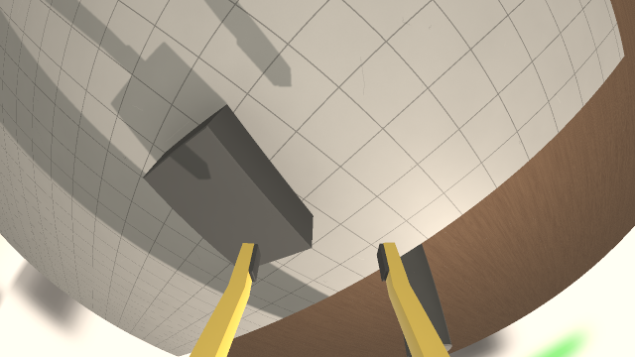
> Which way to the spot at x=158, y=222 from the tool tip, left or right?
left
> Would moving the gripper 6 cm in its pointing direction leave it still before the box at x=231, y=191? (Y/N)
N
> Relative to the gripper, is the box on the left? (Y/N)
Y
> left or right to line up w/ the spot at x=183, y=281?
left
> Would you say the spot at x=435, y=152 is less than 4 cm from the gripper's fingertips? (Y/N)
N
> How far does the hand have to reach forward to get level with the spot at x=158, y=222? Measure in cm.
6.2 cm
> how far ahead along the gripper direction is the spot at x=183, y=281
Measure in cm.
6.2 cm
